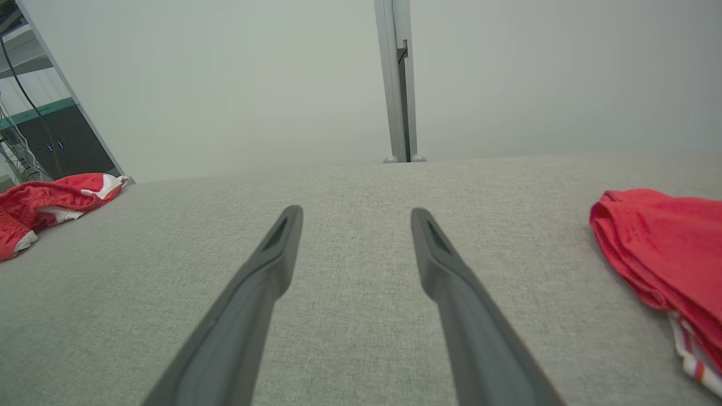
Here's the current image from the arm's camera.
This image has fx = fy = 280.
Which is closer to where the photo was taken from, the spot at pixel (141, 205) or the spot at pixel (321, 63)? The spot at pixel (141, 205).
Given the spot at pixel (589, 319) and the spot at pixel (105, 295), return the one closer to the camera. The spot at pixel (589, 319).
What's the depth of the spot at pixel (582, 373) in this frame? 13.8 centimetres.
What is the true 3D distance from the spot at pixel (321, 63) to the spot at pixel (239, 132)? 31.6 centimetres.
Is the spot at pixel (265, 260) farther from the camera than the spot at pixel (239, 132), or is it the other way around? The spot at pixel (239, 132).
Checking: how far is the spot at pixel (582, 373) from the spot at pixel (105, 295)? 37.5 centimetres.
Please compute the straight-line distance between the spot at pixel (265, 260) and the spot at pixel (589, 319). 19.3 centimetres.
